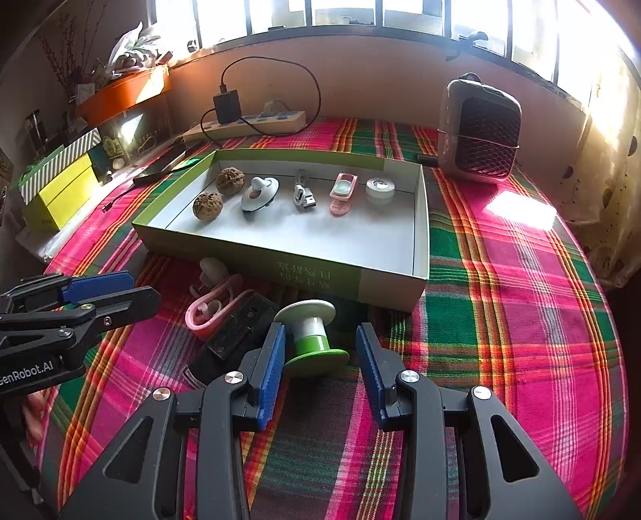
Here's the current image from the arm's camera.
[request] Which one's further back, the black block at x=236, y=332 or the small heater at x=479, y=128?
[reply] the small heater
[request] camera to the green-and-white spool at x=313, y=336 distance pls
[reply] 11 cm
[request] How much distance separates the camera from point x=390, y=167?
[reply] 22 cm
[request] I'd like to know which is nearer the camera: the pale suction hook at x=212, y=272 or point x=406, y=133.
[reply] the pale suction hook at x=212, y=272
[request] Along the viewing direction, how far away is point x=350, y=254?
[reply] 18 cm
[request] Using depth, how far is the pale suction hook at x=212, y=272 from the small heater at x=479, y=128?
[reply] 31 cm
